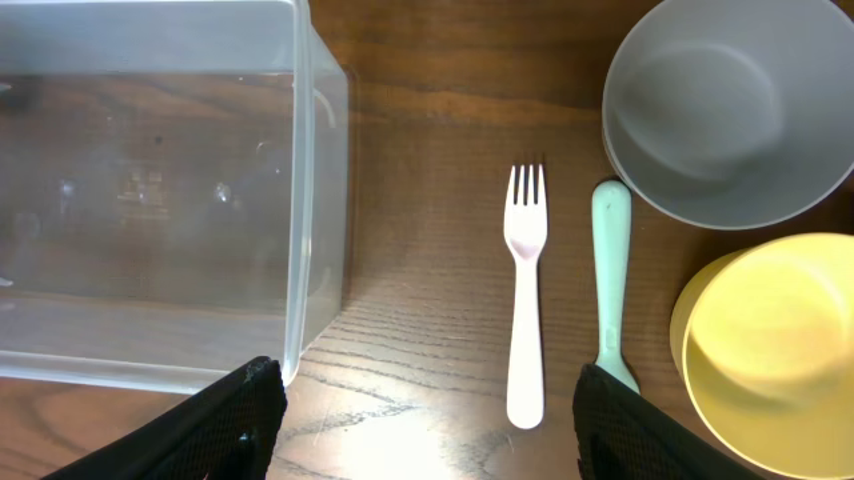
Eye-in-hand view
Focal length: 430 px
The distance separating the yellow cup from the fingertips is twenty-five centimetres.
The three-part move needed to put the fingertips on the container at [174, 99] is seventeen centimetres left, four centimetres up and twenty-three centimetres forward.
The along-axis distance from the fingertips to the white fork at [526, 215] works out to seventeen centimetres.
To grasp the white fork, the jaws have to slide right.
